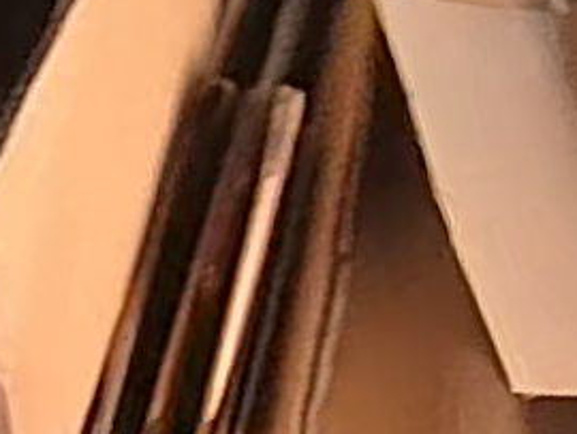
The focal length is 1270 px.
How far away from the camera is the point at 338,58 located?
950 millimetres

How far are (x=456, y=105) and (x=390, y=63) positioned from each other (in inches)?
2.20

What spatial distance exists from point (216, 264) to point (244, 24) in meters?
0.209

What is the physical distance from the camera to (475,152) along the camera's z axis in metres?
0.847

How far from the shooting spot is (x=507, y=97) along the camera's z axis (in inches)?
36.00

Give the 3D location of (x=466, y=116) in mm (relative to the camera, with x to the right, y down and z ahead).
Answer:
(122, -68, 871)

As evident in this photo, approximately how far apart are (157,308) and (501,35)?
0.345 metres

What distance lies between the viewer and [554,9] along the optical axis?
1000 mm

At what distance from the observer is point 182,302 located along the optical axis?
0.809m

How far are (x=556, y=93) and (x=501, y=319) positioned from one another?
25.6 cm

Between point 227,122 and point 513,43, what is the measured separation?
23.9 cm

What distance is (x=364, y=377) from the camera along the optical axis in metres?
0.859

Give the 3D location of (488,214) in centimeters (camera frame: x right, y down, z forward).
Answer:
(12.8, -0.1, 81.0)

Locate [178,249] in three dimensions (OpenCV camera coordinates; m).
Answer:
(-0.072, 0.021, 0.834)

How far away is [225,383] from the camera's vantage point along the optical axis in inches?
29.92

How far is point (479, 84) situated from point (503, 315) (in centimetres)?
21.8

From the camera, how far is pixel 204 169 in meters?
0.849

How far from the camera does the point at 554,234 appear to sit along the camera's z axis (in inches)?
32.50
